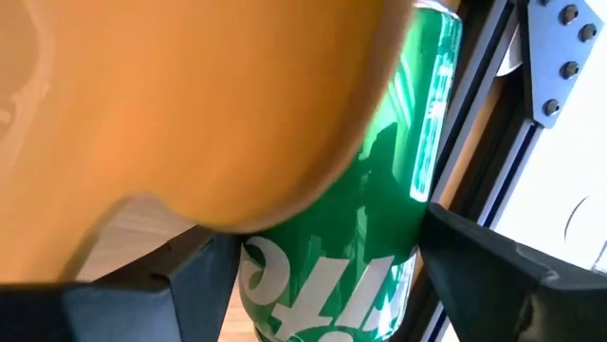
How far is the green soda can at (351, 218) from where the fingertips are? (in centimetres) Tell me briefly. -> The separation between the fingertips and the green soda can at (351, 218) measures 2.9 centimetres.
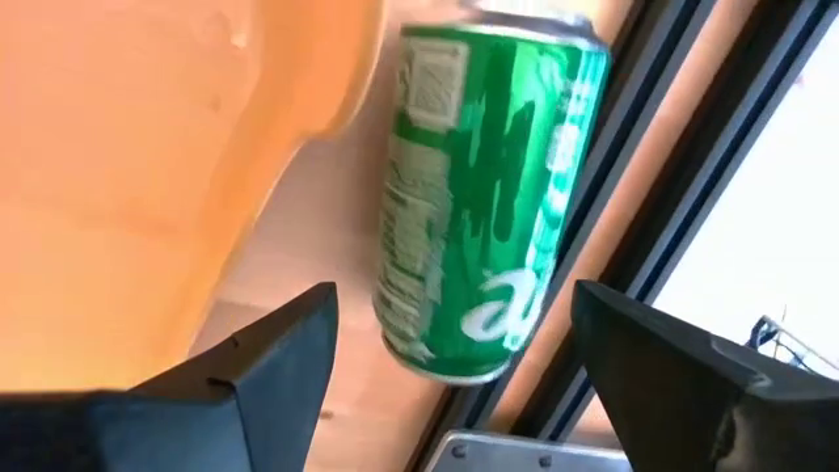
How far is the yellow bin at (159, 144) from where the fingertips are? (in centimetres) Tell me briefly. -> The separation between the fingertips and the yellow bin at (159, 144) measures 12.3 centimetres.
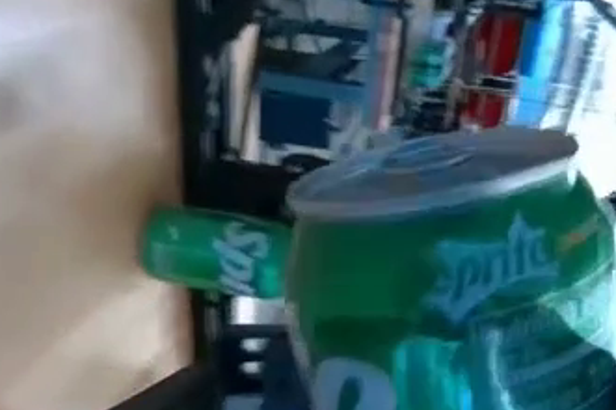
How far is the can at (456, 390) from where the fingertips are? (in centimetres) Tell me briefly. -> The separation between the fingertips and the can at (456, 390) measures 2.0 centimetres.
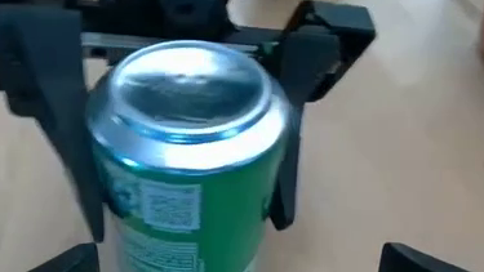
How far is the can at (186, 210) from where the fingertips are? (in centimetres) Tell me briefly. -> The separation between the fingertips and the can at (186, 210) measures 2.9 centimetres.
